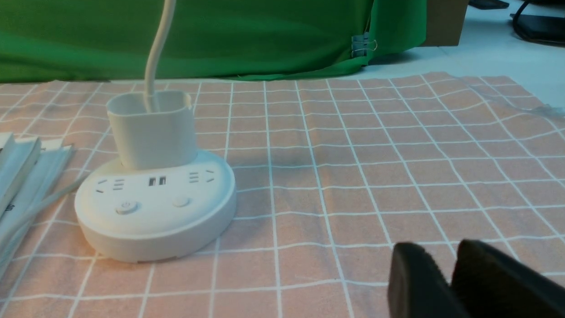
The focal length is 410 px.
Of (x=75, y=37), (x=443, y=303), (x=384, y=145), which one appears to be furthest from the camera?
(x=75, y=37)

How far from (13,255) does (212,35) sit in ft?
1.28

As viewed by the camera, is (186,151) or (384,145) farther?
(384,145)

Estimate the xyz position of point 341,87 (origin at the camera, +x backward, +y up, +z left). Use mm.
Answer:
(-596, 104, -85)

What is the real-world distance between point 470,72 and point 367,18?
0.19 metres

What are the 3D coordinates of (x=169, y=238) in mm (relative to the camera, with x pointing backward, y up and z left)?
(-312, -60, 85)

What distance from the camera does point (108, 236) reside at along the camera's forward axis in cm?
30.9

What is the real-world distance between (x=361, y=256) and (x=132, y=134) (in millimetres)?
216

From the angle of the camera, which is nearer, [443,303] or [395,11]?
[443,303]

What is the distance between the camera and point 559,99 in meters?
0.57

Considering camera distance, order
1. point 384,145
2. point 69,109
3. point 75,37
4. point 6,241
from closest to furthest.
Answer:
point 6,241
point 384,145
point 69,109
point 75,37

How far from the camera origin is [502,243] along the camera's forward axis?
33.9 centimetres

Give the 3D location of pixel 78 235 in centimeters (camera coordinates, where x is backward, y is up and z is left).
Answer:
(-34.3, -6.3, 16.8)

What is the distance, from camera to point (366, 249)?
33.2 cm

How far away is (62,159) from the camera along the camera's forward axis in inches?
16.74

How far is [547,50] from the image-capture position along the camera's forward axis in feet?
2.42

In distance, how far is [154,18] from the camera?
0.58m

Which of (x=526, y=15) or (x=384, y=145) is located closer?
(x=384, y=145)

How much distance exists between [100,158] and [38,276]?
15.6cm

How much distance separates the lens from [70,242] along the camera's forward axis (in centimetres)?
33.5

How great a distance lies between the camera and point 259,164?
431 mm

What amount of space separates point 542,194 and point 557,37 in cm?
52.2

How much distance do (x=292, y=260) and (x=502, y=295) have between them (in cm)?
24.5
